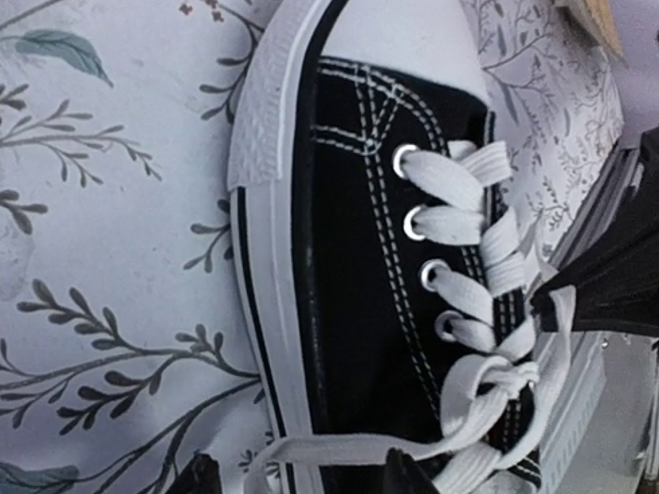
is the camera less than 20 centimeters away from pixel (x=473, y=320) yes
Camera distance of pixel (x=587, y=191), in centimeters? Its depth is about 34.2 centimeters.
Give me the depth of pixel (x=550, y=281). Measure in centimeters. Around 16.6 centimeters.
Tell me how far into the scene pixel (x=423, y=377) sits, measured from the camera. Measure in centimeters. Close to 12.9 centimeters.
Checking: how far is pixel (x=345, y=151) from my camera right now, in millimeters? That's 110 millimeters.
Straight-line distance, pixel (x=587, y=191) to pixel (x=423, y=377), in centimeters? Just about 29.7 centimeters.
